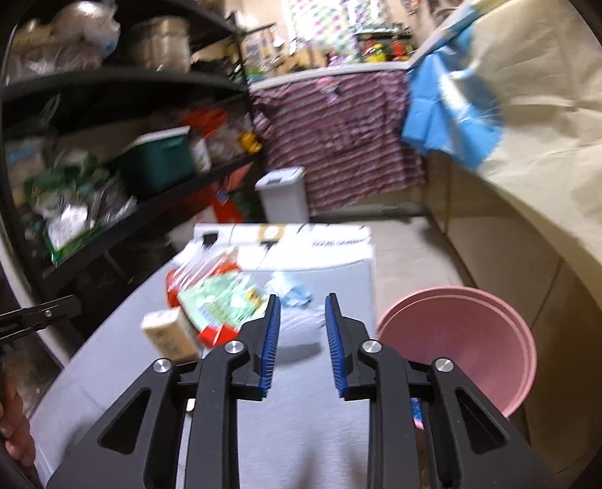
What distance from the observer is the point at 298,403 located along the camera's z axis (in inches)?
7.71

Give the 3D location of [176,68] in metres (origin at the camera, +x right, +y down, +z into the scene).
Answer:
(-0.463, -0.651, 0.622)

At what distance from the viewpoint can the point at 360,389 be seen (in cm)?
6.4

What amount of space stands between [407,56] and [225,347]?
1740mm

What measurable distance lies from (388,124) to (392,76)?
9.84 inches

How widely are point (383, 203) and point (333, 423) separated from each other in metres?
1.22

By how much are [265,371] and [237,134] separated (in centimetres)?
124.8

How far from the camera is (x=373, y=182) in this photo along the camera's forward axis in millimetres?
1140

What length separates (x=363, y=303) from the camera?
29.7cm

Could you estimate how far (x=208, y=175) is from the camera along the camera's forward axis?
29.41 inches

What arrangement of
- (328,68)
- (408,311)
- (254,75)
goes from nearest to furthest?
(408,311) < (328,68) < (254,75)

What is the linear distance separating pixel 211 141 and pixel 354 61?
1.27 metres

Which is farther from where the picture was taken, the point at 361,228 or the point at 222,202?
the point at 222,202

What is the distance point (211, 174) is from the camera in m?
0.77

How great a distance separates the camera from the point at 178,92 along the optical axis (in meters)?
0.69

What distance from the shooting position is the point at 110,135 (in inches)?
25.64

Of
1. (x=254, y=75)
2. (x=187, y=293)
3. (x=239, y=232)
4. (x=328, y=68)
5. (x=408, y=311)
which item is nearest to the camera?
(x=187, y=293)

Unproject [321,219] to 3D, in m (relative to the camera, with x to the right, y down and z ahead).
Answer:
(0.112, -0.141, 1.336)

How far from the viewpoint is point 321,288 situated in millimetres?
353

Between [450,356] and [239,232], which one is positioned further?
[239,232]

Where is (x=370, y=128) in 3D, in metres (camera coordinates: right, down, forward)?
(0.333, -0.553, 1.020)

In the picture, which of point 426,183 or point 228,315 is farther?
point 426,183

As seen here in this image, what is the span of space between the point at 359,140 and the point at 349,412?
112.5cm
